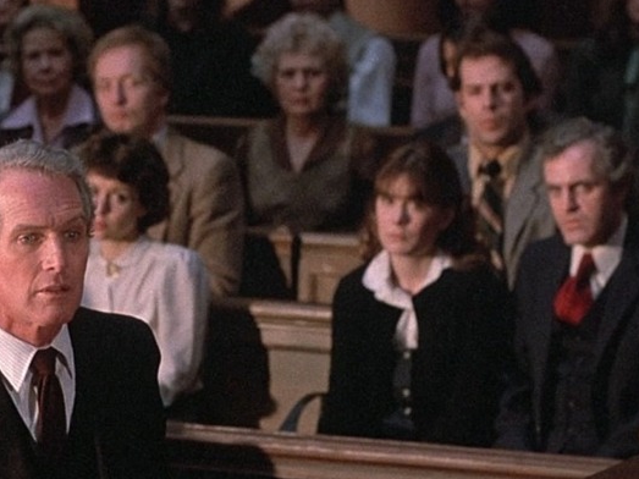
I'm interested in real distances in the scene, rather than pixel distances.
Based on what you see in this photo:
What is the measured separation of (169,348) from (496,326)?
2.93ft

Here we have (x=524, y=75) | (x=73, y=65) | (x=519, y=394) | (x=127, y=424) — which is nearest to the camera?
(x=127, y=424)

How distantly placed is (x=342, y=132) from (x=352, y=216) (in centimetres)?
27

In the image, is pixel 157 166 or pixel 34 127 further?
pixel 34 127

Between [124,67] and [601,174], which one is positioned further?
[124,67]

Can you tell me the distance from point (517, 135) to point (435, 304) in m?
1.82

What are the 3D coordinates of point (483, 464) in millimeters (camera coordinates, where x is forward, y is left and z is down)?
(7942, -315, 434)

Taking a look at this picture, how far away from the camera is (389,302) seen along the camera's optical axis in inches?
401

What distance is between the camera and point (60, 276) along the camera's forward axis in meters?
6.08

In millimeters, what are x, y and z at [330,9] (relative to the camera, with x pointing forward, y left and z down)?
(16453, -44, -919)

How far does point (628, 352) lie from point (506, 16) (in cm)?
678

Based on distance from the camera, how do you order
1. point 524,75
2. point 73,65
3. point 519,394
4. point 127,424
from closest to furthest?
1. point 127,424
2. point 519,394
3. point 524,75
4. point 73,65

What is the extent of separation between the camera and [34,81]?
1382 cm

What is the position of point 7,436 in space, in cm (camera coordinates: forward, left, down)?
(626, 47, 30)

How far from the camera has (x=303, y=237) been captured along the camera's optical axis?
1223 cm

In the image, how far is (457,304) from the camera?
32.9ft

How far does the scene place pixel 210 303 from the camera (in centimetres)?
1105

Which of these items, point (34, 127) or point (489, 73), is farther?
point (34, 127)

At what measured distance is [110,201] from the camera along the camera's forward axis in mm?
10476

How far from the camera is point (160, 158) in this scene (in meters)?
10.5

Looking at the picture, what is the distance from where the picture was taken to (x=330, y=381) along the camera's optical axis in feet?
33.4

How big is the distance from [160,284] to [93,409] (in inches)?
157

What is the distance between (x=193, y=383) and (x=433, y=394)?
2.85 ft
